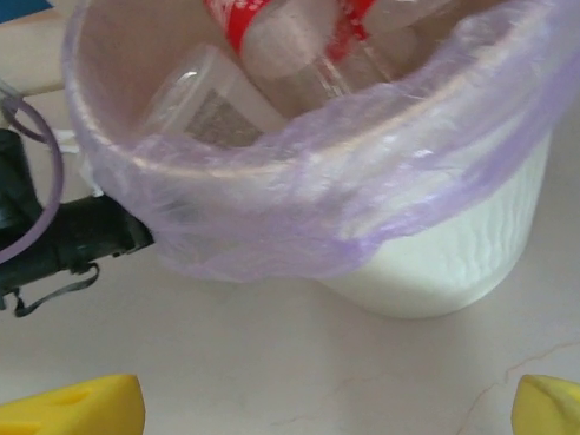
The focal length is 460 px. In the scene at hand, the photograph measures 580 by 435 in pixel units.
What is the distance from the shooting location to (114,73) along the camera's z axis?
0.869 ft

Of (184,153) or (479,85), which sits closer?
(479,85)

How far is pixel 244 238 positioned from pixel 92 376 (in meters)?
0.45

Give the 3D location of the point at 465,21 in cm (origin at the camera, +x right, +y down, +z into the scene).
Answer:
(5.6, -6.3, 14.7)

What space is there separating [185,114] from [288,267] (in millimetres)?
93

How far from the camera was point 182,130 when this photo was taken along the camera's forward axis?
0.739 ft

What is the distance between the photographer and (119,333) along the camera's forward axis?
551mm

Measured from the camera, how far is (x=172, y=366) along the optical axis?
0.50 metres

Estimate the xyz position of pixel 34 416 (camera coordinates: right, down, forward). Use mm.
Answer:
(-40, 32, 74)

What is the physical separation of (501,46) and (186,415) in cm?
44.7

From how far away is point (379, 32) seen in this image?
233 mm

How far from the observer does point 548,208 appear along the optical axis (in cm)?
40.3

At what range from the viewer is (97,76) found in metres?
0.25

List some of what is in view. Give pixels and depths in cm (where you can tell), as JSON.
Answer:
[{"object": "plain clear bottle", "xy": [200, 97]}, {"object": "lilac bag", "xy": [336, 211], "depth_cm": 15.6}]

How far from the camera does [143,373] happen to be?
0.51m

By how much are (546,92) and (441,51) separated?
0.04 m

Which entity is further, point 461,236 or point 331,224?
point 461,236

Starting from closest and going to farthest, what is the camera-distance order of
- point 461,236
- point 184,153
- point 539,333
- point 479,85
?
1. point 479,85
2. point 184,153
3. point 461,236
4. point 539,333
